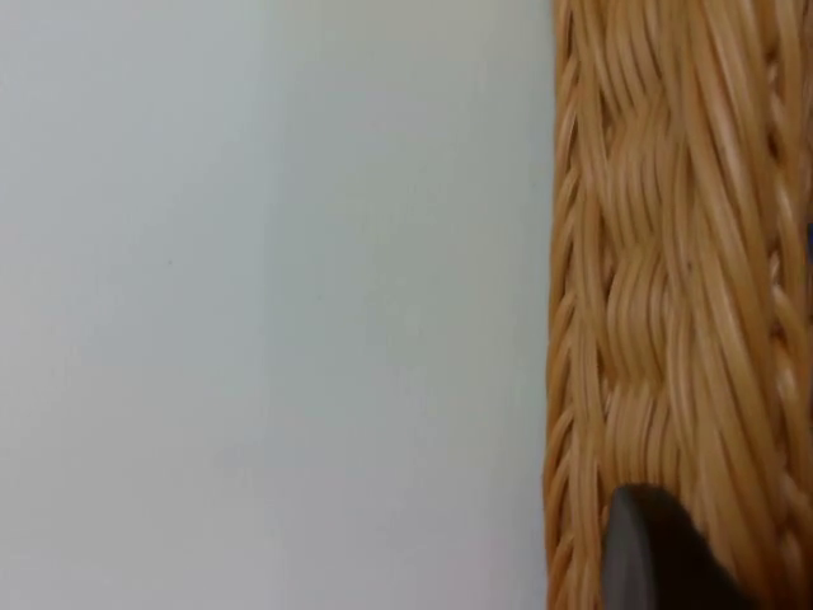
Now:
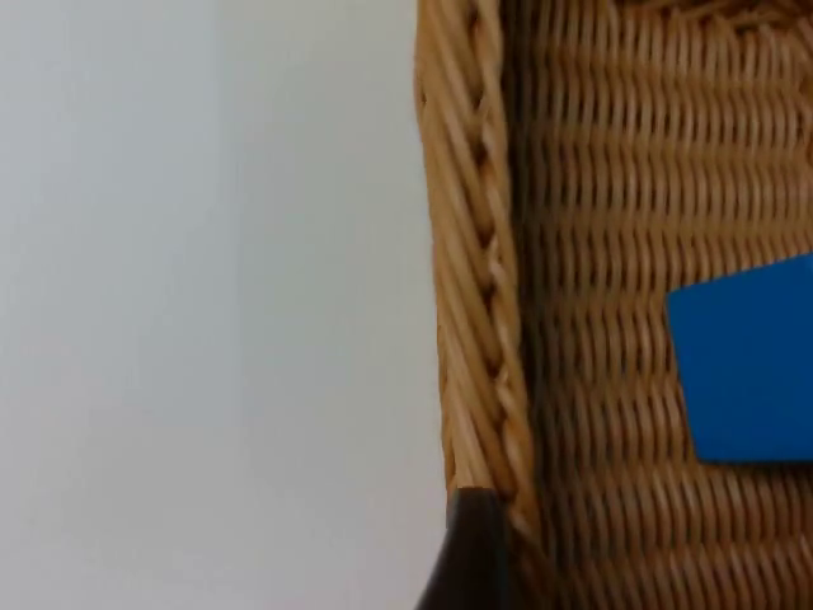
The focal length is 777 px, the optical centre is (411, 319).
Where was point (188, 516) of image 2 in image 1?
[211, 415]
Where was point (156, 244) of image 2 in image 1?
[197, 78]
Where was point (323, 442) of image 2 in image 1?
[373, 347]
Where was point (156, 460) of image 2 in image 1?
[178, 344]
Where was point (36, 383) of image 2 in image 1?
[37, 230]
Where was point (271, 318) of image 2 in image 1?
[326, 190]
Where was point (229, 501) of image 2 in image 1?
[260, 402]
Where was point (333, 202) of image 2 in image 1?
[411, 59]
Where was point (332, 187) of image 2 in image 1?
[411, 40]
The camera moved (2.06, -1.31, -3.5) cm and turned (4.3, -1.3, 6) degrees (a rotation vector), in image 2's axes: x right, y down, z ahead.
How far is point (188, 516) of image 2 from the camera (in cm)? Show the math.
In image 1: (211, 415)
Lens distortion: small
Without the rotation = (211, 415) rotated by (-4.3, 1.3, -6) degrees = (241, 494)
Parallax in x = 241 - 188 = 53 px
Pixels from centre = 241 - 411 = -170 px
Depth = (focal length * move right - pixels from centre * move ahead) / parallax = (777 * 2.06 - (-170) * (-3.5)) / 53 = (1600.62 - 595) / 53 = 1005.62 / 53 = 19.0 cm
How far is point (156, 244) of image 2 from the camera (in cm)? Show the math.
In image 1: (197, 78)
Lens distortion: small
Without the rotation = (197, 78) rotated by (-4.3, 1.3, -6) degrees = (199, 164)
Parallax in y = 164 - 244 = -80 px
Pixels from centre = 164 - 319 = -155 px
Depth = (focal length * move down - pixels from centre * move ahead) / parallax = (777 * (-1.31) - (-155) * (-3.5)) / (-80) = (-1017.87 - 542.5) / (-80) = -1560.37 / (-80) = 19.5 cm
